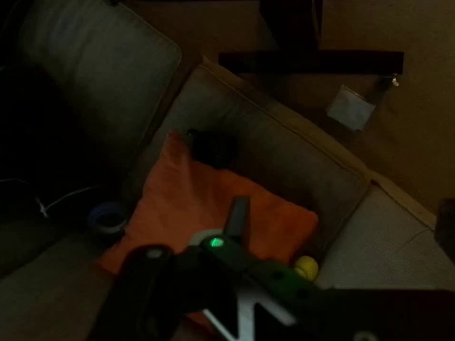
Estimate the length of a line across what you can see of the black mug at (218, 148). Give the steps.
Real size ≈ 11.9 cm
Edges: (190, 147), (237, 150)
Apparent size = √((237 − 190)² + (150 − 147)²) = 47 px
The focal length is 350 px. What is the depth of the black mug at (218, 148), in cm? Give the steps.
Depth = focal length × real size / apparent size = 350 × 11.9 / 47 = 88.6 cm
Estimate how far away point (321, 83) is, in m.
1.285
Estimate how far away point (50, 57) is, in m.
0.959
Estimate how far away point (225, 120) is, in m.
0.902
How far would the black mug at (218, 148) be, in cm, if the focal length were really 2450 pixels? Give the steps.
Depth = focal length × real size / apparent size = 2450 × 11.9 / 47 = 620.3 cm
